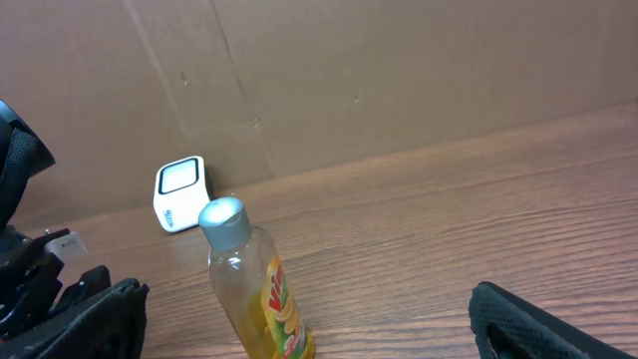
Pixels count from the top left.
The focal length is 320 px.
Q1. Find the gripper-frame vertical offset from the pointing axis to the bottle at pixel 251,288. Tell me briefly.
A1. Shift 8.9 cm down.

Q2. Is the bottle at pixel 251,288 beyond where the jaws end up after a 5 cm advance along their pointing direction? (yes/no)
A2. Yes.

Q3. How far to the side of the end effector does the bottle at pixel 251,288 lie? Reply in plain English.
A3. Roughly 4.5 cm to the left for the bottle at pixel 251,288.

